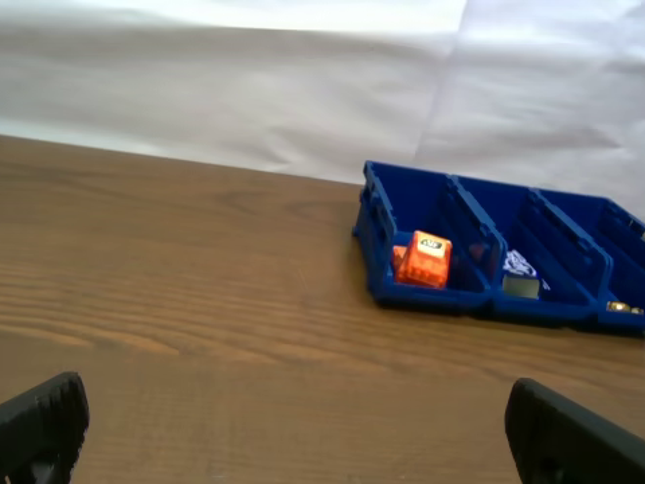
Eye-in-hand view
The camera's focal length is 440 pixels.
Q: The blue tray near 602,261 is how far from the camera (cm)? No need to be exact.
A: 38 centimetres
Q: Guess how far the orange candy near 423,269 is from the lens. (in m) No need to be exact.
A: 0.39 metres
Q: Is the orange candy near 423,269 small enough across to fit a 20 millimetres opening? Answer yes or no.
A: no
